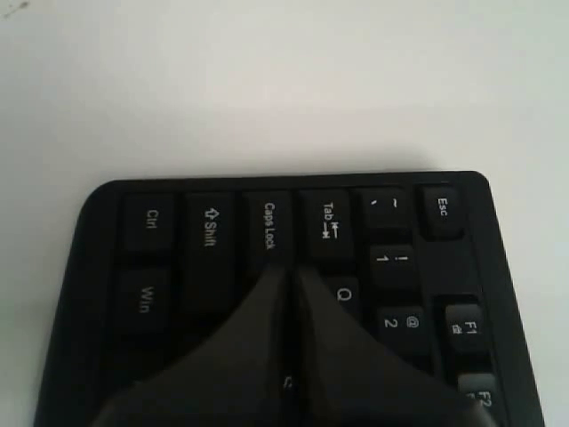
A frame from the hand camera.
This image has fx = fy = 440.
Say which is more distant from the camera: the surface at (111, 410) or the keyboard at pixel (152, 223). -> the keyboard at pixel (152, 223)
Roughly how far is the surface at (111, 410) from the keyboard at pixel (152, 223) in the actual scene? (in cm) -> 8.9cm
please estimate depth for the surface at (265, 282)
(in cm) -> 10.2cm
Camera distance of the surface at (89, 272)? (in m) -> 0.134m
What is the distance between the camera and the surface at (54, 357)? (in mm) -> 127mm
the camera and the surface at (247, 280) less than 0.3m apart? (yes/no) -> yes
